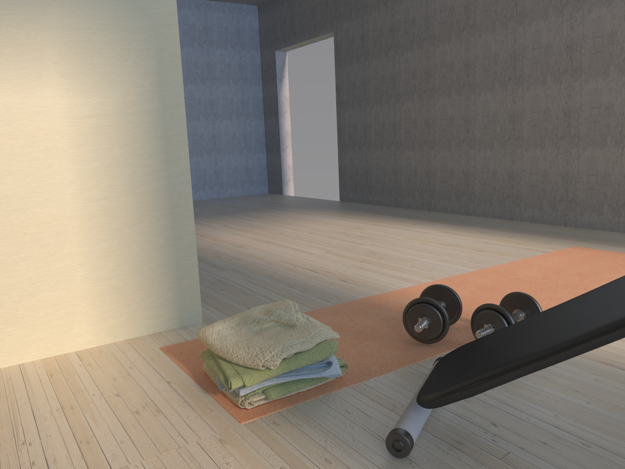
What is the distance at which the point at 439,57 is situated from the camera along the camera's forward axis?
5203 millimetres

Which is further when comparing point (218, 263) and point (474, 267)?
point (218, 263)

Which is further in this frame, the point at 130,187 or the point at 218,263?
the point at 218,263

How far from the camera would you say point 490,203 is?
4.92 meters

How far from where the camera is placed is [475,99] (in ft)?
16.1

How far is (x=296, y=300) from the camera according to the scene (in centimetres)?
264

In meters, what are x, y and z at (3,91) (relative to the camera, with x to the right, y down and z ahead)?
(-1.07, -0.49, 1.86)

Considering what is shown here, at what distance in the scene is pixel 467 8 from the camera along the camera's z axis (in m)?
4.85

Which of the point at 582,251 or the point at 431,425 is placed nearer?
the point at 431,425

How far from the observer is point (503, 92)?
4.65m

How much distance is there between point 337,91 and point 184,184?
15.4 ft

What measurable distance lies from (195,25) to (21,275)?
635cm

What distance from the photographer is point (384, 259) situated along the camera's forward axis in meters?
3.45

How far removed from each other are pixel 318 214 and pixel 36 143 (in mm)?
3949

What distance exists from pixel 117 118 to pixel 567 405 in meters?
1.82

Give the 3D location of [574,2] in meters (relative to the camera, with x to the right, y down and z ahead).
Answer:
(1.95, -1.73, 4.04)

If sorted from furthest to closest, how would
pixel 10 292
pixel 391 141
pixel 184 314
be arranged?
pixel 391 141
pixel 184 314
pixel 10 292

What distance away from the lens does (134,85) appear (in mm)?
2100

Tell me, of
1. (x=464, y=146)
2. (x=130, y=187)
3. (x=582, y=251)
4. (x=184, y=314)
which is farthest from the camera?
(x=464, y=146)

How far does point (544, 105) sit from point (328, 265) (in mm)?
2377

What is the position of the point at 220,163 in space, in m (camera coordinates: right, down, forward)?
(-1.36, -1.03, 7.94)

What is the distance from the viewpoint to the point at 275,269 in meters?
3.30

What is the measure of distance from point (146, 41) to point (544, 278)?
2222 millimetres
